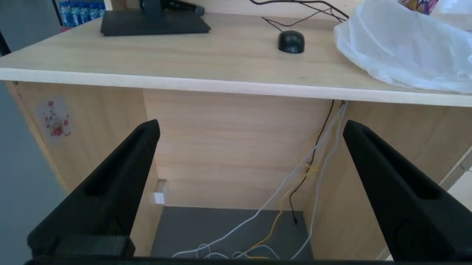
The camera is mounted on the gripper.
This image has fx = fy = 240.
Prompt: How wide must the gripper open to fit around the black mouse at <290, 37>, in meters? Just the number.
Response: 0.051

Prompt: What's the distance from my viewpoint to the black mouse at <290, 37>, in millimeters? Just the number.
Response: 475

